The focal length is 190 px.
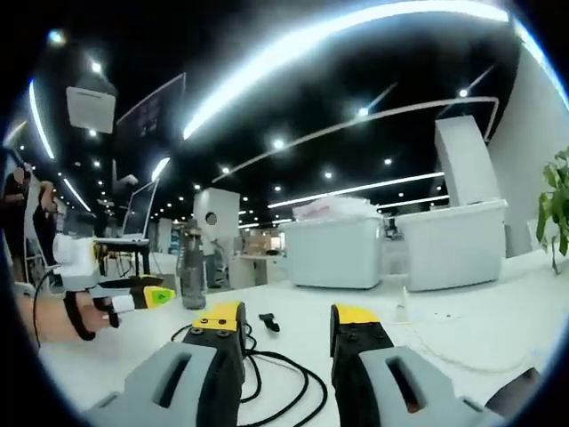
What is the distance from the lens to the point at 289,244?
80.4cm

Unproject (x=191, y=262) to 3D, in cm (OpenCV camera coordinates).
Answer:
(-26.2, 12.7, 42.6)

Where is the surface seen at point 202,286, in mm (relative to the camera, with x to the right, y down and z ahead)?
(-249, 200, 446)

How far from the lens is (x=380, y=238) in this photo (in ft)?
2.174

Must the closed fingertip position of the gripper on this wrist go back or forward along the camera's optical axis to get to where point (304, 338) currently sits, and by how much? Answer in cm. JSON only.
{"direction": "forward", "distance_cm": 16.0}

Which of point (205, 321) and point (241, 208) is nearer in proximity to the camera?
point (205, 321)

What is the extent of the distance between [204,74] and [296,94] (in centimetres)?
132.2

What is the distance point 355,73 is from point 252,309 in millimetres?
2656

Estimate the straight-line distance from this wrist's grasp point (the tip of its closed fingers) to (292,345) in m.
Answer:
0.213

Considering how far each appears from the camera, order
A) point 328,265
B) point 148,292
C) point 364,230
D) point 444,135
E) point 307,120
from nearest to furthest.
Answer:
1. point 148,292
2. point 364,230
3. point 328,265
4. point 444,135
5. point 307,120

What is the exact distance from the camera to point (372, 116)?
2.349 m

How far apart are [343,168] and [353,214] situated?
13.507 feet

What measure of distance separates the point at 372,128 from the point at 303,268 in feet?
10.400

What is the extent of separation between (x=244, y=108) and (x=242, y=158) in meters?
1.528

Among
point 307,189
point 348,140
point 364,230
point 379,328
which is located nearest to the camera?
point 379,328

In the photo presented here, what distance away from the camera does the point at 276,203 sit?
569.0cm

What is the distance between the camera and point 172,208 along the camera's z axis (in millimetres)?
4986

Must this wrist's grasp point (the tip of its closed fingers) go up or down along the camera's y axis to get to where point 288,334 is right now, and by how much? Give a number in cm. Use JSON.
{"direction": "down", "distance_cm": 17.4}

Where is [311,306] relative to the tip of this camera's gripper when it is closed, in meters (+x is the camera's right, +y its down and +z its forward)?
(0.042, 0.207, 0.360)

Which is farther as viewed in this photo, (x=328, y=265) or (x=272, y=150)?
(x=272, y=150)

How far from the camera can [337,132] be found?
318.2 centimetres

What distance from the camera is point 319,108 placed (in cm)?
256.8

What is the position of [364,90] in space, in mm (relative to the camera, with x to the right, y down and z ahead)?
(1004, -1748, 2100)

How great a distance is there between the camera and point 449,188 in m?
2.206

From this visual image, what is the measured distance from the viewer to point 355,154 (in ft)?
12.576

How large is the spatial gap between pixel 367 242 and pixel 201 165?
4481 millimetres

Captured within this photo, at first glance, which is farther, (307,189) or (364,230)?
(307,189)
